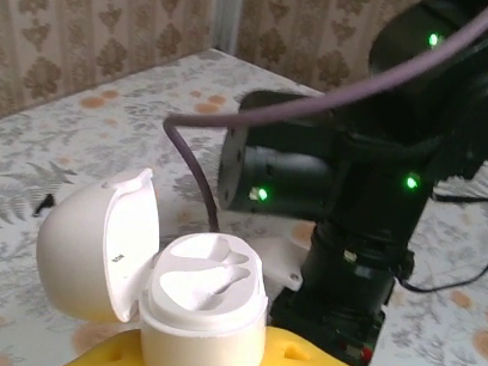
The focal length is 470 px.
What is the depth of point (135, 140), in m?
0.660
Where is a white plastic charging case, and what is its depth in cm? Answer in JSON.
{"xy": [101, 268], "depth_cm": 6.6}
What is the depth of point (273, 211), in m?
0.262
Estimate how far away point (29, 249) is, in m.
0.477
